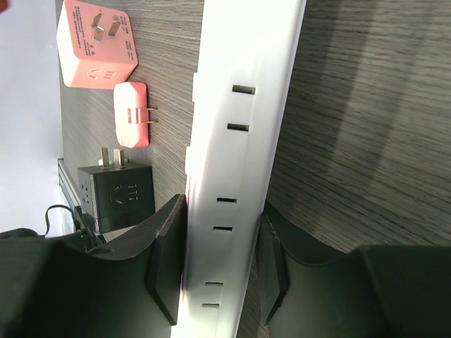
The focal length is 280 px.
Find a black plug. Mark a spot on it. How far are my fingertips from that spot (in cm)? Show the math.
Where the fingertips would meet: at (221, 202), depth ≈ 14.9 cm
Black plug: at (116, 193), depth ≈ 26.2 cm
Forward = object depth − fingertip depth = 26.2 − 14.9 = 11.3 cm
Right of the fingertips ≈ -10.2 cm
Down from the fingertips ≈ 0.5 cm
Distance = √(forward² + right² + down²) = √(11.3² + (-10.2)² + 0.5²) = 15.2 cm
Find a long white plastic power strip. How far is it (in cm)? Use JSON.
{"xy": [249, 36], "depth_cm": 9.0}
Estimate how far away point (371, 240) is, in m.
0.120
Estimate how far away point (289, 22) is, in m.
0.089
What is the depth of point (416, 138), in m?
0.102
